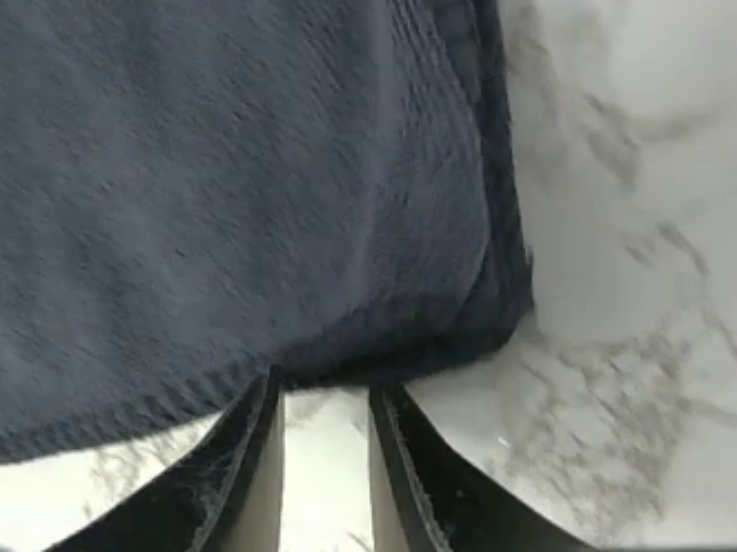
From the camera's point of view, is point (731, 54) or point (361, 306) farther away? Tell me briefly.
Answer: The farther one is point (361, 306).
nearer the camera? point (252, 497) or point (139, 16)
Tell me briefly.
Answer: Should be point (252, 497).
How distant is point (252, 497) from point (361, 306)? (Unit: centimeters) Tell me briefly.
Answer: Approximately 4.7 cm.
Tell me how far into the scene point (136, 426) sits, measured from the camera. (Unit: centimeters) Tell me briefly.
Answer: I'd estimate 17.6 cm.
If I'm looking through this camera, how far away is point (219, 303)? (Unit: centimeters) Tell me briefly.
Answer: About 15.5 cm from the camera.
Find the depth of point (107, 228). (Unit: centimeters) Tell me briefly.
Answer: It's about 15.9 cm away.
